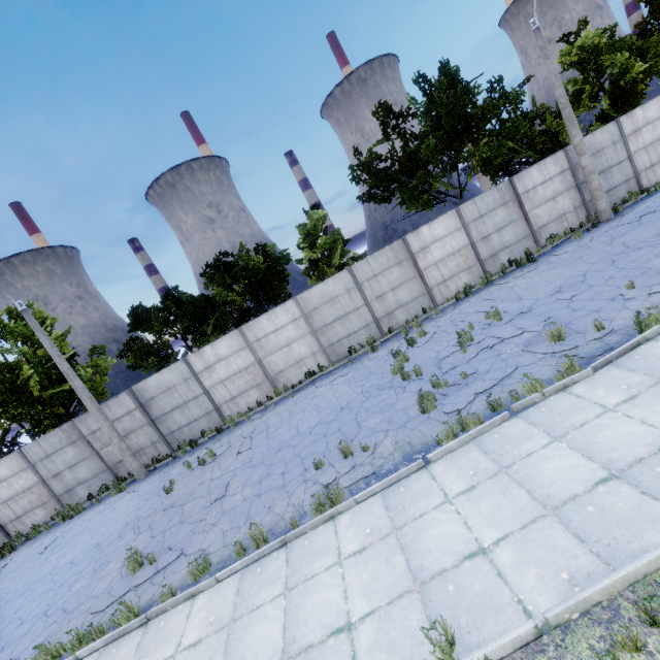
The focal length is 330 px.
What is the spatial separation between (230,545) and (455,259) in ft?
47.2

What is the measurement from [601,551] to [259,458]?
8721 mm

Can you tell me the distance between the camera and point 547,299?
10438 mm

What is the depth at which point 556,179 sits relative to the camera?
51.5ft

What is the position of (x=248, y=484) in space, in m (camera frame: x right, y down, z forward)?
(-2.30, 4.32, 9.25)

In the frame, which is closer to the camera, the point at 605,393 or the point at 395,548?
the point at 395,548

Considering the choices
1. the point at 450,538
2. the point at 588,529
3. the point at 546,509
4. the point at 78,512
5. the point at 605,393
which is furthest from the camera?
the point at 78,512

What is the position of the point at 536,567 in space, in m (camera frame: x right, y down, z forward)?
(2.40, 2.76, 3.83)

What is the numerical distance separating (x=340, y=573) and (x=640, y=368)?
243 inches

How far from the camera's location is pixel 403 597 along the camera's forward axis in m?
4.28

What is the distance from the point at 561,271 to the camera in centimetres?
1201

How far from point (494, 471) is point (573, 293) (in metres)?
7.26

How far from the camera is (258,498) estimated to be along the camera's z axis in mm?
8273

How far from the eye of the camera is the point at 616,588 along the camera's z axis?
10.7 ft

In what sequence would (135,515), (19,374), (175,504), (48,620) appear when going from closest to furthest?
(48,620), (175,504), (135,515), (19,374)

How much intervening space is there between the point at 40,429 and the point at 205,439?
9.80 meters

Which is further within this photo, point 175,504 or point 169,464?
point 169,464

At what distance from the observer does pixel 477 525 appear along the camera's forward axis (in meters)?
4.67

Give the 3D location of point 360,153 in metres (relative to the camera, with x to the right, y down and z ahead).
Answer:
(1.77, -10.27, 19.16)

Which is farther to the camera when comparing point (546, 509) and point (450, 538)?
point (450, 538)

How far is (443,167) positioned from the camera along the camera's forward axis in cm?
1750

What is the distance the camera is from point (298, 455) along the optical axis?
930 cm

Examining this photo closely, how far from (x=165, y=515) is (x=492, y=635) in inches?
385
